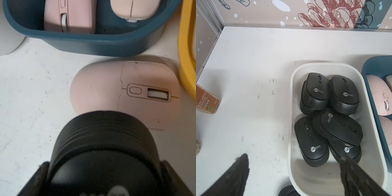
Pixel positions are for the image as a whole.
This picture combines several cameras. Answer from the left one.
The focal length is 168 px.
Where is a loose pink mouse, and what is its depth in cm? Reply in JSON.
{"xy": [126, 92], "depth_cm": 14.0}
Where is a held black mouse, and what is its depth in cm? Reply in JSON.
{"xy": [104, 133], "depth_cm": 7.7}
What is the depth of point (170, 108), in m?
0.14
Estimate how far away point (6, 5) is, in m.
0.16
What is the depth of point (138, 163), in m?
0.07
